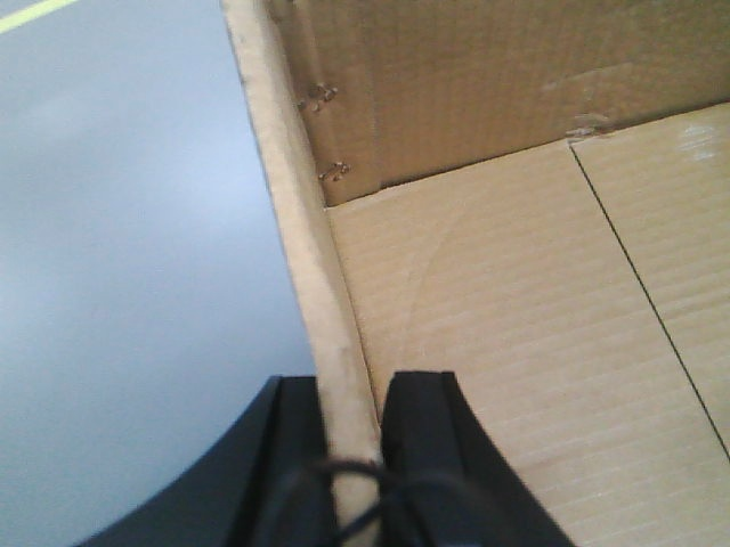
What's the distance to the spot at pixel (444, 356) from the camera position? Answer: Roughly 11.2 inches from the viewpoint.
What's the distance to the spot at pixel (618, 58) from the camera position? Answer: Roughly 11.0 inches from the viewpoint.
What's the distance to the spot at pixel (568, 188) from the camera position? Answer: Roughly 12.5 inches from the viewpoint.
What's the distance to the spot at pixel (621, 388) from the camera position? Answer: Roughly 10.8 inches from the viewpoint.
